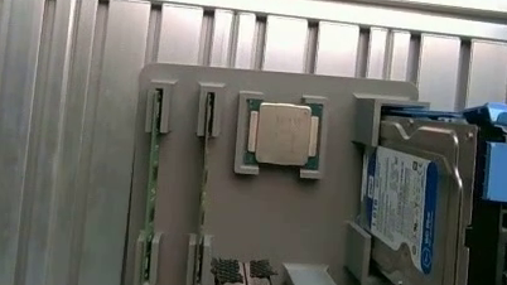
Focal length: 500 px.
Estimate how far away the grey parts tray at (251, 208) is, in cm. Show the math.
True size ≈ 16.7 cm
Edge pixels: (133, 190), (358, 207)
Size in the image = √((358 - 133)² + (207 - 190)²) = 226 px
Distance = focal length × true size / size in the image = 500 × 16.7 / 226 = 36.9 cm
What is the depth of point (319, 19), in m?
0.378
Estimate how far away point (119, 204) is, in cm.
36.7
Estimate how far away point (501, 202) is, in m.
0.223
